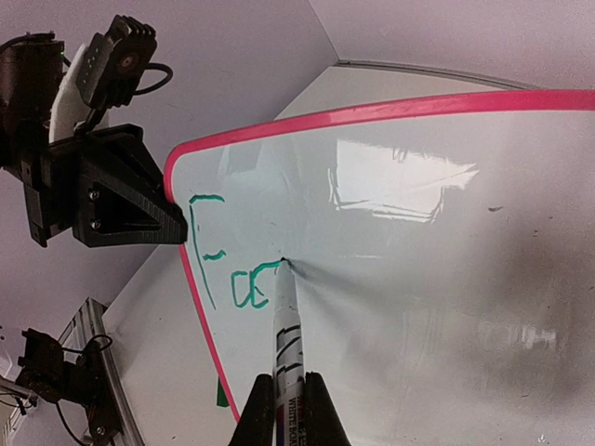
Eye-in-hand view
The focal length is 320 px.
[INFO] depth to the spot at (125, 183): 17 cm
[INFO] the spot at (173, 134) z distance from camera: 53 cm
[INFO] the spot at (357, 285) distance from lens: 13 cm
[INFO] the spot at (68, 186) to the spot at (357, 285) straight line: 18 cm
